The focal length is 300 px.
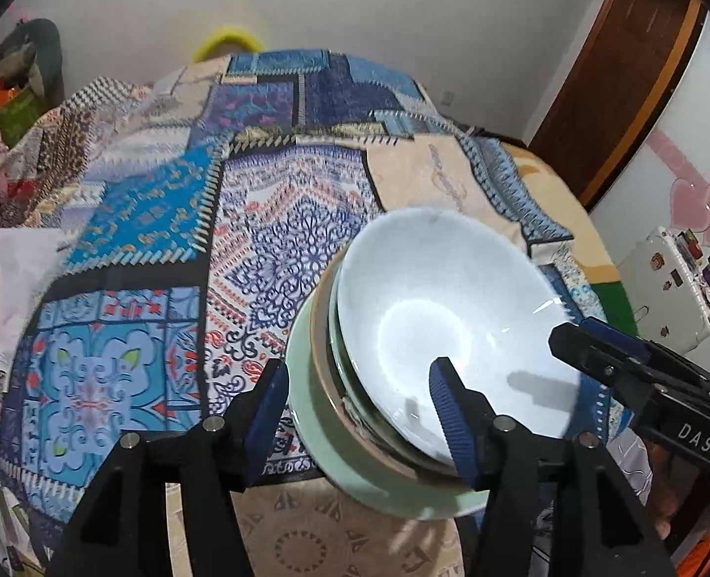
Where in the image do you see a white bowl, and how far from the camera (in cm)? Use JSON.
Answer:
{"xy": [434, 305], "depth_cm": 18.3}

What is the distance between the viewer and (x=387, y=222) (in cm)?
15.0

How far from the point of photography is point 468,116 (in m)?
1.708

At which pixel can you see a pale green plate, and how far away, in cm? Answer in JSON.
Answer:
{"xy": [310, 413], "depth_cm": 15.5}

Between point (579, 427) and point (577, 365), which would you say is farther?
point (579, 427)

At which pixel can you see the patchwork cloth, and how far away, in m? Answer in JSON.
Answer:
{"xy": [137, 275], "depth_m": 0.207}

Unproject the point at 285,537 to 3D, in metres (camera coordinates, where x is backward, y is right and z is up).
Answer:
(-0.126, -0.040, -0.142)

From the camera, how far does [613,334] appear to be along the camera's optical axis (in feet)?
0.466

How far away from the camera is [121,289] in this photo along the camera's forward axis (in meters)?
0.195

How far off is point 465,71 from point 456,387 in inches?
77.11

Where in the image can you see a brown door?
(621, 68)

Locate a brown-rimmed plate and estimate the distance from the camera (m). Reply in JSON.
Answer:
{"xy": [320, 364], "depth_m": 0.123}

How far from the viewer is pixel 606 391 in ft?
0.735

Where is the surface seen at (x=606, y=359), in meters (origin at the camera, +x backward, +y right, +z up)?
(-0.099, 0.113, -0.032)

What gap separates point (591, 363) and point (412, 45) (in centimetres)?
172.7

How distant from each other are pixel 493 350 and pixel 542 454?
0.118m

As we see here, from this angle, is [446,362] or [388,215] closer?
[446,362]

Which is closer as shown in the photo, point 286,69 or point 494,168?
point 494,168

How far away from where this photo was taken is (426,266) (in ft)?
0.580

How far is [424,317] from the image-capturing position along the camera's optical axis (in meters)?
0.178

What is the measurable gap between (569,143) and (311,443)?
2.304 m

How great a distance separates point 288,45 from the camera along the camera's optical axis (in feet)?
3.496

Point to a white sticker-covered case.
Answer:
[670,285]
